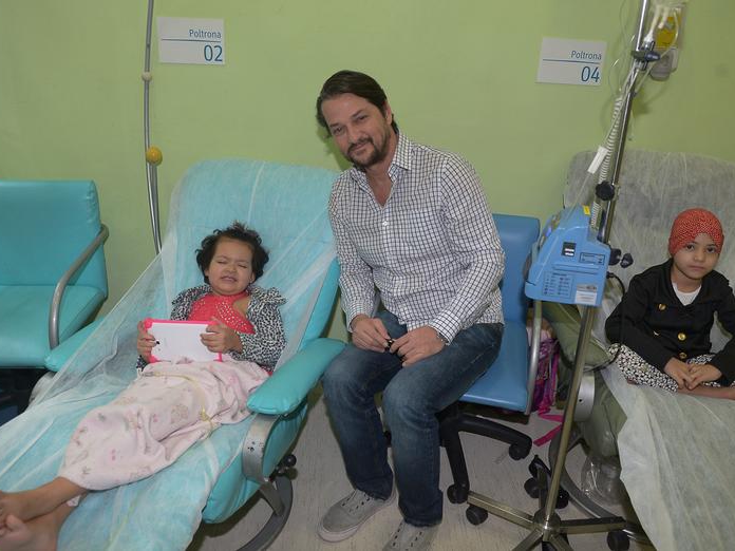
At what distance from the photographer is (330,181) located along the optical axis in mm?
1846

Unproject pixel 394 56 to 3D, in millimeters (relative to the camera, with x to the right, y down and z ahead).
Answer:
(98, -794, 1917)

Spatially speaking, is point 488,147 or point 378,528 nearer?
point 378,528

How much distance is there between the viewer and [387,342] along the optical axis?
162cm

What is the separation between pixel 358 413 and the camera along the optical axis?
1.56 metres

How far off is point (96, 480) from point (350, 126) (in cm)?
111

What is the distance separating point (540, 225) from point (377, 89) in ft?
2.94

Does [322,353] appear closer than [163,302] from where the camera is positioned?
Yes

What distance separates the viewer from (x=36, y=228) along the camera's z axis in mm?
2041

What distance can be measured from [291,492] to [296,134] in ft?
4.29

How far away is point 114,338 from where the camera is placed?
170 cm

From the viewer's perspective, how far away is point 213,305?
5.81ft

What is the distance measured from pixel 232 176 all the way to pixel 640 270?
150 centimetres

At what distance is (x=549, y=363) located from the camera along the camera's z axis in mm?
1998

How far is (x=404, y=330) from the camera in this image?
69.3 inches

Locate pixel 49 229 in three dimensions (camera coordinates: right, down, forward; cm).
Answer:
(-122, -18, 204)

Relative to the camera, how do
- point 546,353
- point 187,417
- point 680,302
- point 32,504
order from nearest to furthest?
point 32,504
point 187,417
point 680,302
point 546,353

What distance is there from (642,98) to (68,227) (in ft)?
7.23

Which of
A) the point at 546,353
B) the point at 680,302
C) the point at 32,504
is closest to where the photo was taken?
the point at 32,504

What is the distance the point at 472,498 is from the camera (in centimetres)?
172

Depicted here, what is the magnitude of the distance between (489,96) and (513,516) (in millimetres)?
1448

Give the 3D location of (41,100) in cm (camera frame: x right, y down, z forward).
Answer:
(-124, -67, 203)

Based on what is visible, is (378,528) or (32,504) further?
(378,528)
